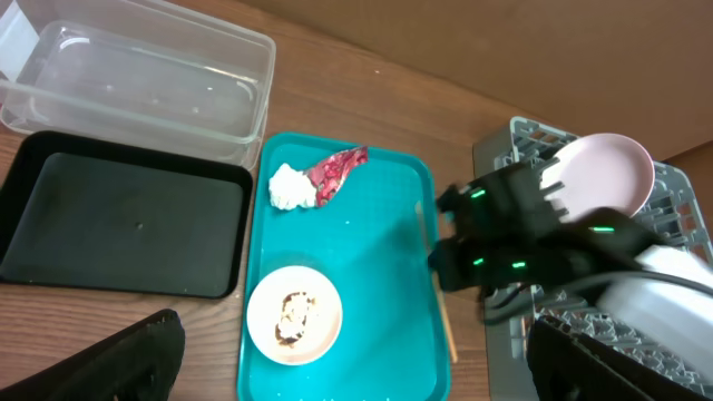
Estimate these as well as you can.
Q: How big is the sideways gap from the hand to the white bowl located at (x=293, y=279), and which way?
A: Left by 3.3 inches
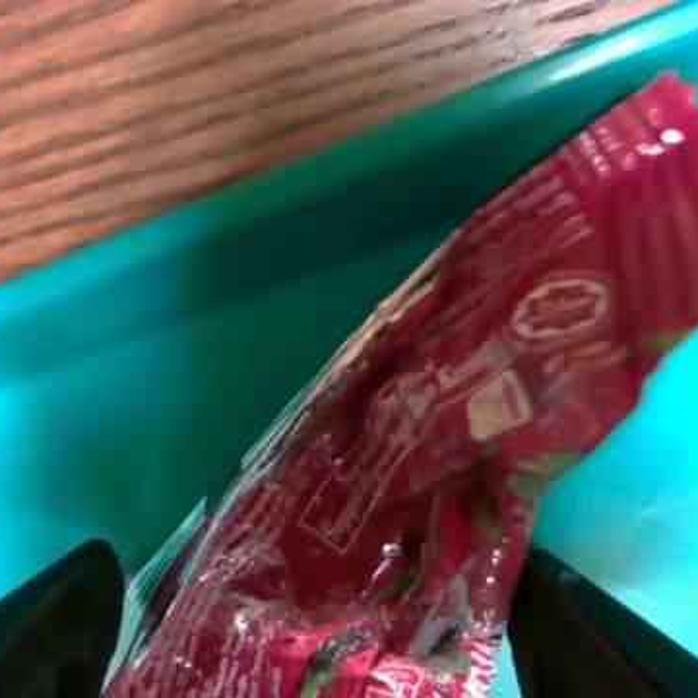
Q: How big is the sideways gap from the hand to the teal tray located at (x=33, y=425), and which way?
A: Left by 1.8 inches
